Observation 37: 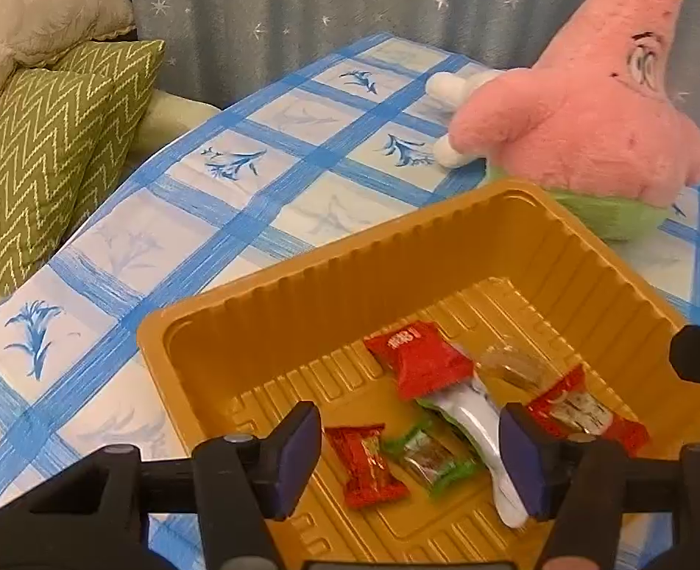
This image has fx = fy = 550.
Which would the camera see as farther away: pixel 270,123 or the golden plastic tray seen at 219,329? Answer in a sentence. Between the golden plastic tray seen at 219,329 and pixel 270,123, the one that lies farther from the camera is pixel 270,123.
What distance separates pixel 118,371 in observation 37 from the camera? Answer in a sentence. Pixel 118,371 in observation 37 appears at a camera distance of 32.5 centimetres.
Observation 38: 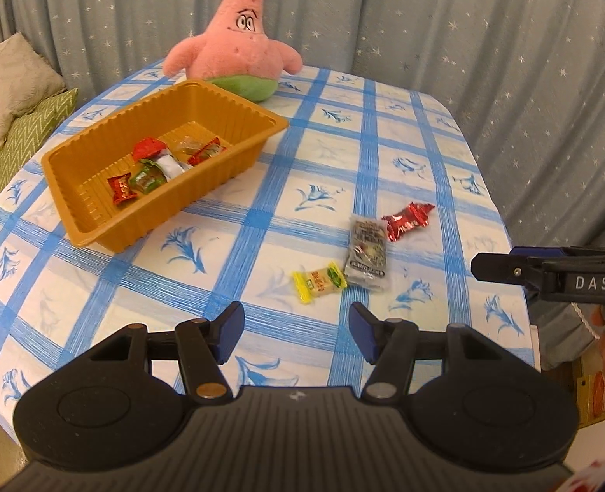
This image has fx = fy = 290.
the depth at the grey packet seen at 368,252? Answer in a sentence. The distance from the camera to the grey packet seen at 368,252 comes out to 27.9 centimetres.
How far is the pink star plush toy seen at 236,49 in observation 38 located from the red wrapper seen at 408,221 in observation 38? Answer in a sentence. From the pink star plush toy seen at 236,49 in observation 38 to the red wrapper seen at 408,221 in observation 38 it is 35.8 centimetres.
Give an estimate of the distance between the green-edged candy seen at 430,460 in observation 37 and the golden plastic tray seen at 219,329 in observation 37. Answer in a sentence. A string stretched from the green-edged candy seen at 430,460 in observation 37 to the golden plastic tray seen at 219,329 in observation 37 would measure 13.2 centimetres.
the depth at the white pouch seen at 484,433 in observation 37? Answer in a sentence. The white pouch seen at 484,433 in observation 37 sits 28.0 centimetres from the camera.
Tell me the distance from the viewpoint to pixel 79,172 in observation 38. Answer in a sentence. Pixel 79,172 in observation 38 sits 30.5 centimetres from the camera.
